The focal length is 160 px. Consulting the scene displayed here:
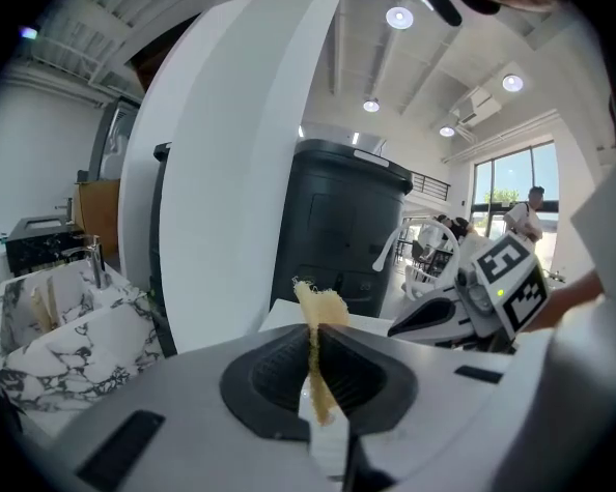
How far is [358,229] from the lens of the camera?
556 millimetres

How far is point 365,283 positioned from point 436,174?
23.282 feet

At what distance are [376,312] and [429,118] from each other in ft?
24.804

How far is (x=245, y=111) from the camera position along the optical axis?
214 millimetres

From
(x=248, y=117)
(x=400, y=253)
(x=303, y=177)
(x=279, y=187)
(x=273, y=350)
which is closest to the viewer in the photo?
(x=273, y=350)

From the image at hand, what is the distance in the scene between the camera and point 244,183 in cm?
24.0

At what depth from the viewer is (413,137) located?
455.8cm

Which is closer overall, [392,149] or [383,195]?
[383,195]

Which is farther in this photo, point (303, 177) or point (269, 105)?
point (303, 177)

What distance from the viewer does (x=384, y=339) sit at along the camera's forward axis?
75 mm

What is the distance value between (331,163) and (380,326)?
0.558 metres

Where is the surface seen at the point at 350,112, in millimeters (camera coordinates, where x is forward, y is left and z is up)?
(4652, -1559, 5042)

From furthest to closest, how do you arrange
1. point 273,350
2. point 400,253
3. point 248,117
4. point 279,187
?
1. point 400,253
2. point 279,187
3. point 248,117
4. point 273,350

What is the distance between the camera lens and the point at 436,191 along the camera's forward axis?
4937 millimetres

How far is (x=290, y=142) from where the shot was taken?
39.5 centimetres

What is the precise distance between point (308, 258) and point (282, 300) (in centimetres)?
17.6

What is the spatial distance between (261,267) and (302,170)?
0.356 m

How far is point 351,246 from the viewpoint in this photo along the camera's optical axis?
0.564 m

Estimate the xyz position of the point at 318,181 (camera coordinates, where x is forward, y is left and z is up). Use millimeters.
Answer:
(517, -37, 225)

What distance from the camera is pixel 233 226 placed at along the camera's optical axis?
0.833 feet

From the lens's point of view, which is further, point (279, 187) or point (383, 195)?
point (383, 195)

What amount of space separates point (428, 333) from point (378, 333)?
33.7cm

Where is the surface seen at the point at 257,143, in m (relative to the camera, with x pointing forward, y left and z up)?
(0.235, 0.088, 0.179)
